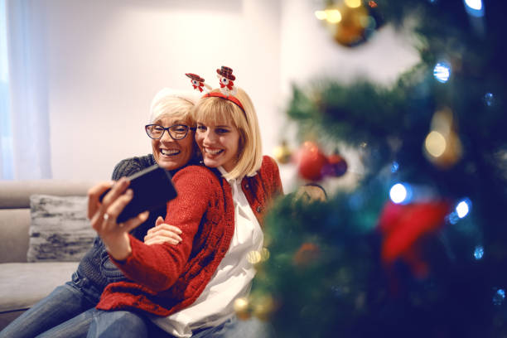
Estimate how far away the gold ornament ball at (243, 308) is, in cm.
52.0
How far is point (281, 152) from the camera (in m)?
0.52
